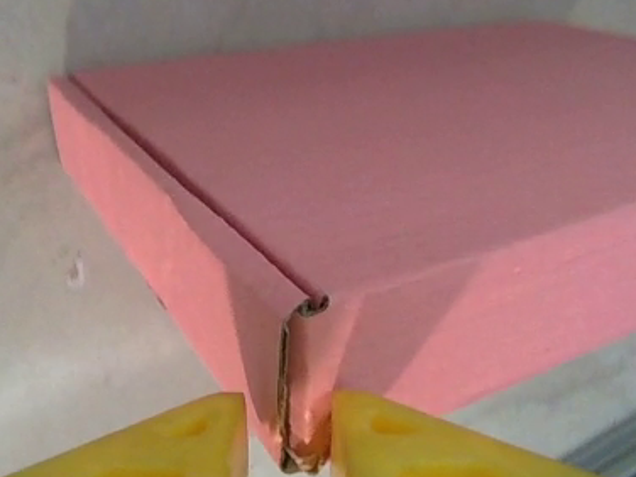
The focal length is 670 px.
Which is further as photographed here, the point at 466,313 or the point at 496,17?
the point at 496,17

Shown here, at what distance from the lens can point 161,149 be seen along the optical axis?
0.130 metres

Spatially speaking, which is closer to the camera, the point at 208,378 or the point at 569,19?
the point at 208,378

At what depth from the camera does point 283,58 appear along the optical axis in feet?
0.669

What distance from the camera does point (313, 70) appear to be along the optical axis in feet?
0.626

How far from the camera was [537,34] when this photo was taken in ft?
0.800

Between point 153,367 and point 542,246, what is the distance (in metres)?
0.149

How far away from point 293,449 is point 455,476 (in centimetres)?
3.0

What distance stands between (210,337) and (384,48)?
140 millimetres

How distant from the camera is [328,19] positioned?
22.6 cm

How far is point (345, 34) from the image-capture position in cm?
23.1

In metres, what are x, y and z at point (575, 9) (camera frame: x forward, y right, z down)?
(0.293, 0.115, -0.102)

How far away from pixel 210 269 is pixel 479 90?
0.104 m

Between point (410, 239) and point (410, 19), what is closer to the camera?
point (410, 239)

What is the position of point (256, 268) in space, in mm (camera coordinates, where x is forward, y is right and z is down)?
(95, -9, 4)

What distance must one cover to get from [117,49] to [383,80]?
0.257 feet

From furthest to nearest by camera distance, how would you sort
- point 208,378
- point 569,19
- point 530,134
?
point 569,19
point 208,378
point 530,134

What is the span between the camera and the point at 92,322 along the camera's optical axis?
20.5 centimetres

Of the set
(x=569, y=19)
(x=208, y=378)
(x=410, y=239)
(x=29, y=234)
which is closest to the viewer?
(x=410, y=239)

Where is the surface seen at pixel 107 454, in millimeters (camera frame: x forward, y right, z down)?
(74, -23, 23)

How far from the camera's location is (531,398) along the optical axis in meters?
0.332

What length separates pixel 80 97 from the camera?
167mm

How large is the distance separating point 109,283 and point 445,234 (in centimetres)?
13.2
